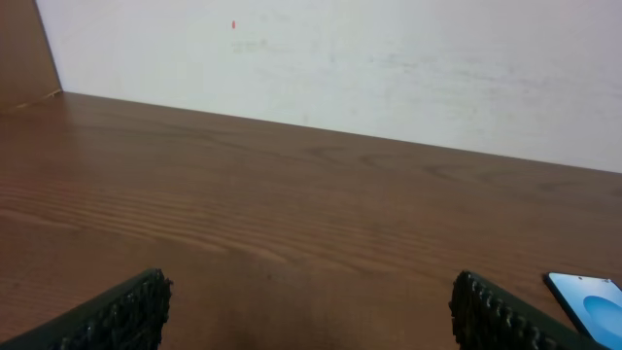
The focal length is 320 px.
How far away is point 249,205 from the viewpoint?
39.0 cm

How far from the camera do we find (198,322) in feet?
0.83

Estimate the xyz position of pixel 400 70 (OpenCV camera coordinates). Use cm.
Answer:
(15.3, -18.4, 55.0)

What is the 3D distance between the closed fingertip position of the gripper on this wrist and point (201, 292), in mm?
218

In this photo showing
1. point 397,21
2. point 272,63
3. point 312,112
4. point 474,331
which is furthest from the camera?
point 312,112

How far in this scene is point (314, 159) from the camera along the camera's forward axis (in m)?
0.51

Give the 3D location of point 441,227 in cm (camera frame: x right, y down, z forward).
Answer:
(16.2, 6.6, 39.8)

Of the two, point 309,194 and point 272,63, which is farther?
point 272,63

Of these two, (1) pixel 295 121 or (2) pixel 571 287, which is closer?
(2) pixel 571 287

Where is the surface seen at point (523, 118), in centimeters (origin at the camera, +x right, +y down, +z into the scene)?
(38.8, -10.6, 57.8)

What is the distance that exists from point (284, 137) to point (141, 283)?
0.49m

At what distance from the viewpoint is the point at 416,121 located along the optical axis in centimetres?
59.4

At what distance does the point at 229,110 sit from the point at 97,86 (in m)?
0.27

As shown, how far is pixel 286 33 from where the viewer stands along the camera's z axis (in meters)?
0.54

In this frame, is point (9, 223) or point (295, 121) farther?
point (295, 121)

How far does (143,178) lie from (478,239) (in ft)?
1.42

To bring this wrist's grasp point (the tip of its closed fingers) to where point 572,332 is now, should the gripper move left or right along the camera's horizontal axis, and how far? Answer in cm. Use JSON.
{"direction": "right", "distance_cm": 5.1}

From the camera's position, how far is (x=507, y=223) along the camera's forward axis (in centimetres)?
42.5

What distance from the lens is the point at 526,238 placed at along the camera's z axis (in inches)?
15.75

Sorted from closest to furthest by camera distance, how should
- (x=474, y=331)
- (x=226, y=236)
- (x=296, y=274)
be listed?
(x=474, y=331), (x=296, y=274), (x=226, y=236)

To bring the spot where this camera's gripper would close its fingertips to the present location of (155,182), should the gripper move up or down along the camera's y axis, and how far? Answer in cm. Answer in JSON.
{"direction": "up", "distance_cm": 2.5}

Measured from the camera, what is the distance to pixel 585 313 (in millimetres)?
299

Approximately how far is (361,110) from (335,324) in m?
0.41

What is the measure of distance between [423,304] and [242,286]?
0.555 feet

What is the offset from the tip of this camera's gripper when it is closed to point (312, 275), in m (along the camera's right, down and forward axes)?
(0.000, 0.064, 0.214)

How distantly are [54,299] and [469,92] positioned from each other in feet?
2.07

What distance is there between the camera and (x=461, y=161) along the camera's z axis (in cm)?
57.2
